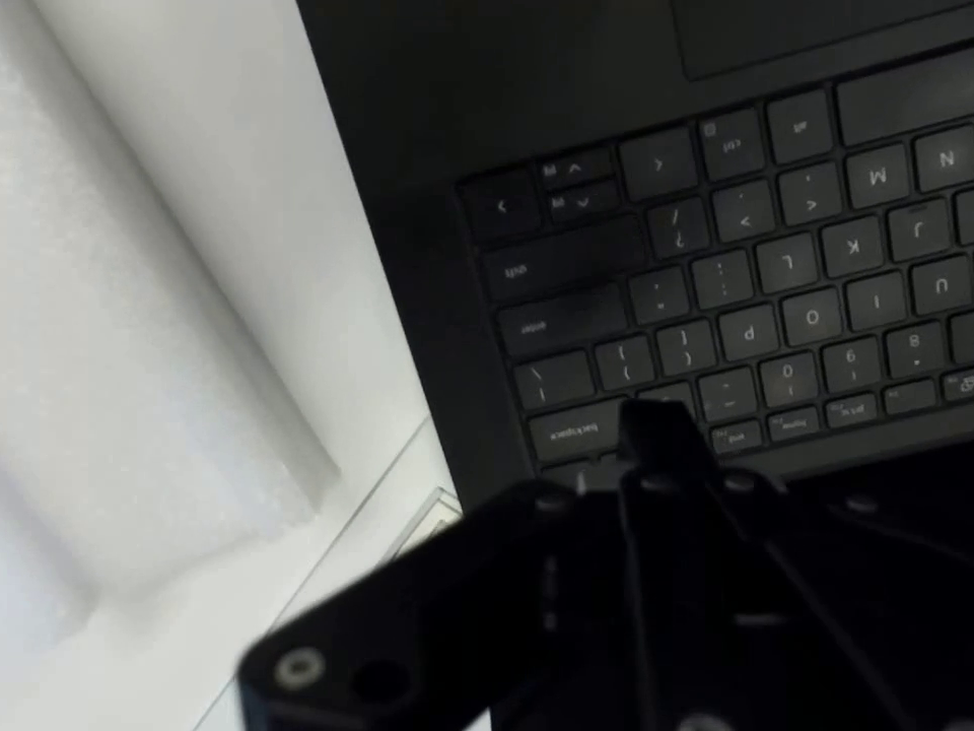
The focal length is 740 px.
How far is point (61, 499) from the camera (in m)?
0.242
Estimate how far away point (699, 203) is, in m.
0.216
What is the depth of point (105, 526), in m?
0.246
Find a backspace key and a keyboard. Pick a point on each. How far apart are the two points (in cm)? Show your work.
Backspace key: at (576, 429), depth ≈ 23.9 cm
Keyboard: at (812, 317), depth ≈ 22.7 cm
Offset across the image ≈ 7.9 cm
Depth offset = 23.9 - 22.7 = 1.2 cm
Straight-line distance = sqrt(offset across the image^2 + depth offset^2) = sqrt(7.9^2 + 1.2^2) = 8.0 cm
